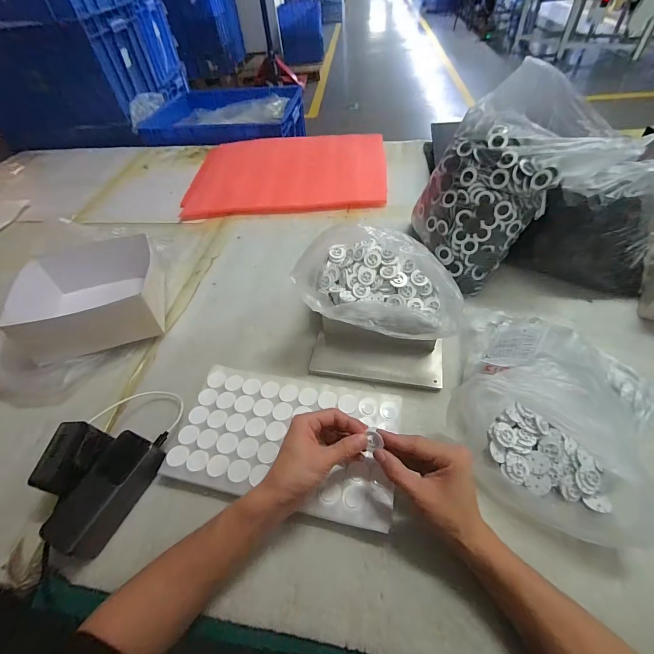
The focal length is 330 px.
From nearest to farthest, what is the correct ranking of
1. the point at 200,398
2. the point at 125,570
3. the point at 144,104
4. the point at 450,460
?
the point at 450,460, the point at 125,570, the point at 200,398, the point at 144,104

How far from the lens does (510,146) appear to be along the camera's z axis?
49.1 cm

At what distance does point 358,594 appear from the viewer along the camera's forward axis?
0.343 meters

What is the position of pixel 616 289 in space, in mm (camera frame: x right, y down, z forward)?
(476, -62, 546)

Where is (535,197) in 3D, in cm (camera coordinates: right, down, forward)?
(32.6, -20.3, 51.9)

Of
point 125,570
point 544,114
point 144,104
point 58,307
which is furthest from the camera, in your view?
point 144,104

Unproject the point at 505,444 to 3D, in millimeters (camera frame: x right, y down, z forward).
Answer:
(220, 144, 409)

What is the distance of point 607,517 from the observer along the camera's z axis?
14.24 inches

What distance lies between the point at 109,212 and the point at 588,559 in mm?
1117

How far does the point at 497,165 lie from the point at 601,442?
0.386m

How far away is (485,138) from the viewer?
19.95 inches

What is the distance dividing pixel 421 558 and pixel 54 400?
548mm

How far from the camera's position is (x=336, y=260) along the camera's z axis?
1.798 feet

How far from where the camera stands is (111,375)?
531 millimetres

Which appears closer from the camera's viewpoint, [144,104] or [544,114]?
[544,114]

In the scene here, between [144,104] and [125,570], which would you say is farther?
[144,104]

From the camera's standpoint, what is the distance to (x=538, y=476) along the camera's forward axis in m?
0.391

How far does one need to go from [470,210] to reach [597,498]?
1.368 feet

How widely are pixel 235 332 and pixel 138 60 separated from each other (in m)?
1.292

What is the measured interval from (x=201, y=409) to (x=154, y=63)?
156.5 centimetres

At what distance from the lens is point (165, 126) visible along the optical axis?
1129mm

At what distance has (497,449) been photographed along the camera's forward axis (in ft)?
1.343

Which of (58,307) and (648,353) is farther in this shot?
(58,307)
